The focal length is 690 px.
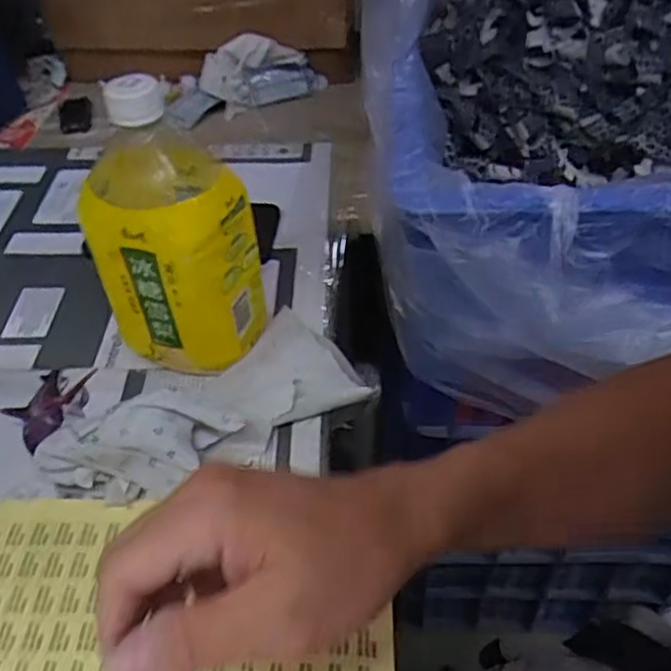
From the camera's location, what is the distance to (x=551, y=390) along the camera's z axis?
56.9 cm

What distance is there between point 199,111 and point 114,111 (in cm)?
40.1

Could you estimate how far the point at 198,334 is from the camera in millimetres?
468

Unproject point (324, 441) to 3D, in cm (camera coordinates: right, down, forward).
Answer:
(-0.7, 7.1, 46.7)

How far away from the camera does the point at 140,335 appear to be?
48.2 cm

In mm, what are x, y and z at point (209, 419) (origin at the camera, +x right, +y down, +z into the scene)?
(-77, 52, 427)

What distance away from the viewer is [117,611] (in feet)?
0.829

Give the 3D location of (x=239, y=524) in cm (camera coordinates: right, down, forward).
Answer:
(-3.5, 7.0, 25.7)

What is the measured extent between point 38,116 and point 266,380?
0.489 meters

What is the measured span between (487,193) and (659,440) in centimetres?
20.6

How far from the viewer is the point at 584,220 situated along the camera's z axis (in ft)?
1.544

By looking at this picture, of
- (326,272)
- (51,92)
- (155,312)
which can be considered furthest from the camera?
(51,92)

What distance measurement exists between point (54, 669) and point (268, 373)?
0.714ft

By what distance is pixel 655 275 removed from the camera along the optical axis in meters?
0.510

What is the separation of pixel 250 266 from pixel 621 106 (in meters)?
0.734

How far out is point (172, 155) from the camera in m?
0.450

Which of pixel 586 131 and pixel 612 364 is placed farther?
pixel 586 131

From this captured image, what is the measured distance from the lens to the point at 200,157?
456mm

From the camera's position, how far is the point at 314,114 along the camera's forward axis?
0.782 metres

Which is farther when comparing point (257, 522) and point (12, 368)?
point (12, 368)

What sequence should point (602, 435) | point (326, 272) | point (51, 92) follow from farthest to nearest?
point (51, 92), point (326, 272), point (602, 435)

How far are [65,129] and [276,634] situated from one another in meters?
0.660

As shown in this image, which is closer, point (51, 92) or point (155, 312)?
point (155, 312)
